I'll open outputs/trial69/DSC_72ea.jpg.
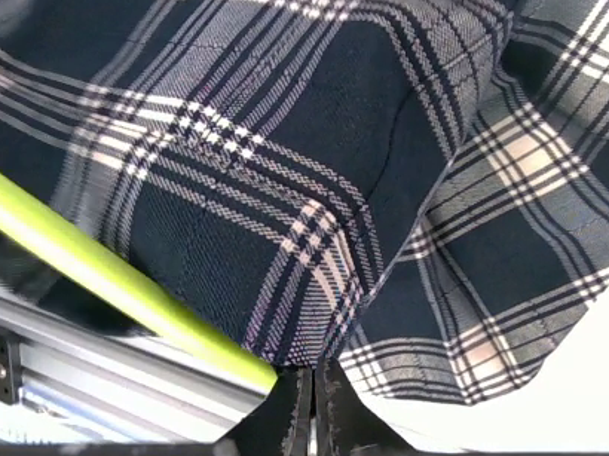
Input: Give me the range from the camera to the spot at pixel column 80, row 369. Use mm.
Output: 466 mm
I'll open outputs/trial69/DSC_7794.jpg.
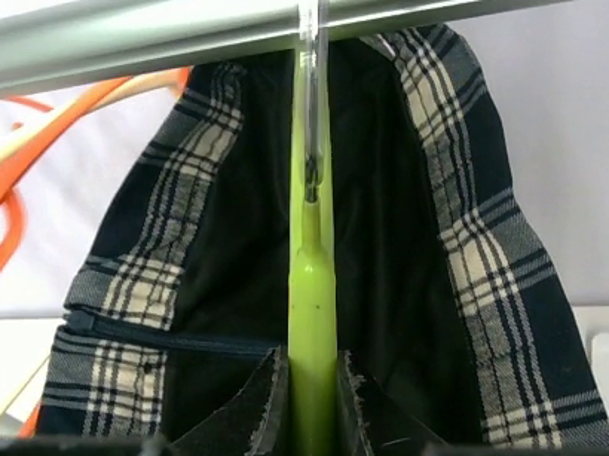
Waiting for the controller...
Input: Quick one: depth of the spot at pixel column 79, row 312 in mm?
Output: 251 mm
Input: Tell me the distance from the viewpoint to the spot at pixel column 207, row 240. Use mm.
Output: 283 mm
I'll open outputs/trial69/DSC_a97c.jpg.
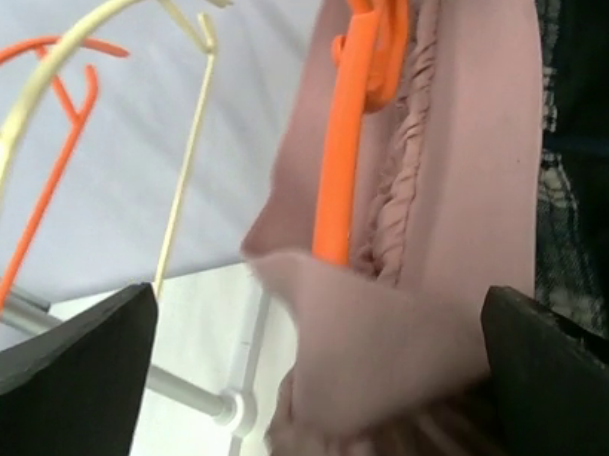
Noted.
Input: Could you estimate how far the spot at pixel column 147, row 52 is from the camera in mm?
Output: 502 mm
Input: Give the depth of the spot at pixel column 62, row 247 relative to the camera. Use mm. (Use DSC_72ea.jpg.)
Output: 145 mm
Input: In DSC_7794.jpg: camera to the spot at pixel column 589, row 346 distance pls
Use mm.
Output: 612 mm
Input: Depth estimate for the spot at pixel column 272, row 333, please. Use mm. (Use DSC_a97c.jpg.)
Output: 776 mm
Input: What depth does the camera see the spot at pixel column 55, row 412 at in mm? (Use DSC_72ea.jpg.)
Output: 490 mm
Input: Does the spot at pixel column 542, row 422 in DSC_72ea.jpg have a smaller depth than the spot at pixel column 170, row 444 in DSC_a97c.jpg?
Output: yep
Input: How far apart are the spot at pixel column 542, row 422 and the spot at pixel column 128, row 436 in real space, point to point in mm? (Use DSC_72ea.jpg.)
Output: 311 mm
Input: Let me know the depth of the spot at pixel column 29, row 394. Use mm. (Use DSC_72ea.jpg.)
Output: 502 mm
